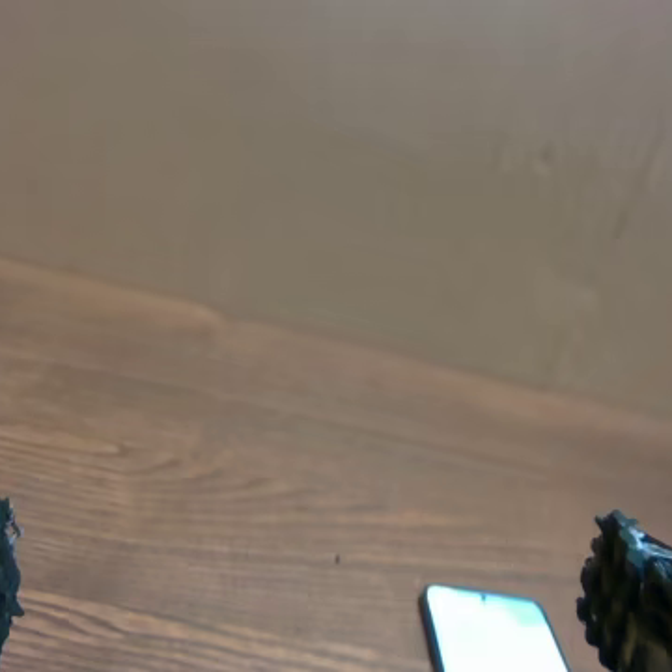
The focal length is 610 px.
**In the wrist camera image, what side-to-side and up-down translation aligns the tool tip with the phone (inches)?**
Shift it 3.9 in right and 8.6 in down.

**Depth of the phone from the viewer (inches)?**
The depth is 13.1 in.

